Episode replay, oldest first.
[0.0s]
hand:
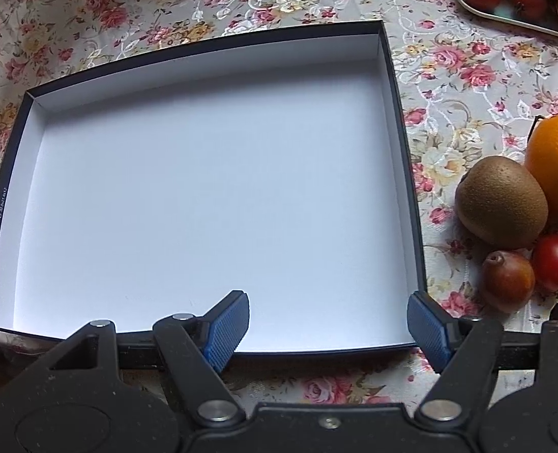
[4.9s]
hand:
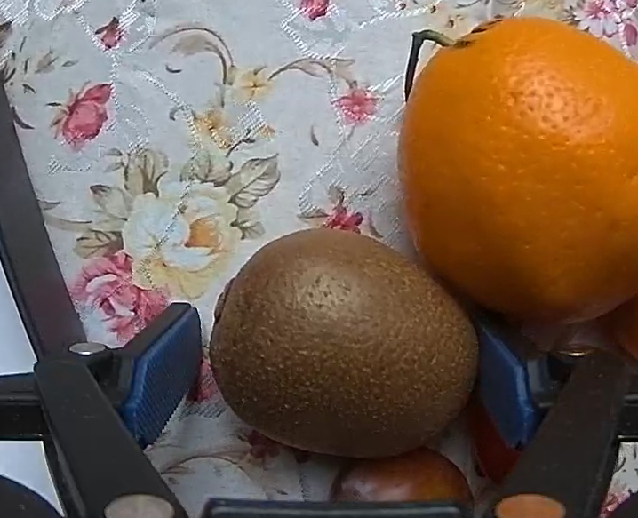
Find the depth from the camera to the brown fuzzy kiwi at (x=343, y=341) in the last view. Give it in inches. 5.0 inches
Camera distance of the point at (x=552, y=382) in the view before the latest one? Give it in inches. 2.2 inches
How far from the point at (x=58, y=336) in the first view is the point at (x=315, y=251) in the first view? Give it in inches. 8.3 inches
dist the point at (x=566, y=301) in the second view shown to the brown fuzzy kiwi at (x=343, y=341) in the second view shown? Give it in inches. 1.8 inches
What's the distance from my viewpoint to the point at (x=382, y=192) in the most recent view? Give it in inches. 6.7 inches
